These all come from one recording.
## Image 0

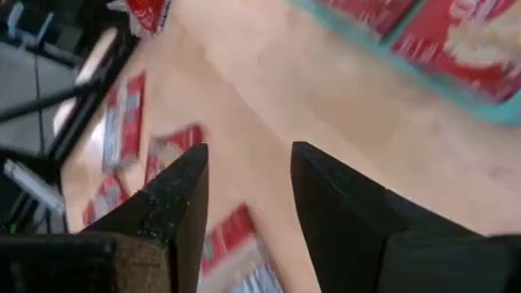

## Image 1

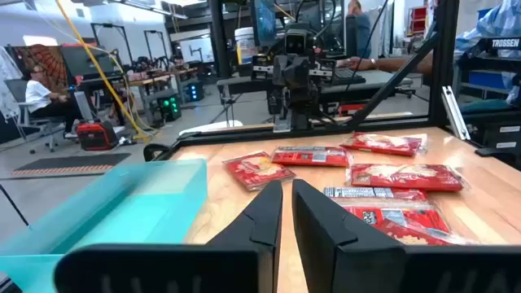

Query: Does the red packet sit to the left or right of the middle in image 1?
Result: right
